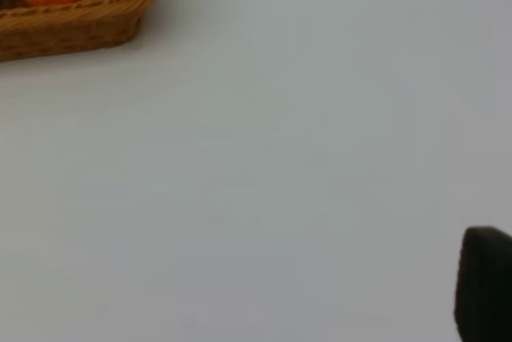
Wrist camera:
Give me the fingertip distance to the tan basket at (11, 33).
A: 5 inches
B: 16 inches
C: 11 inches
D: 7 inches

B

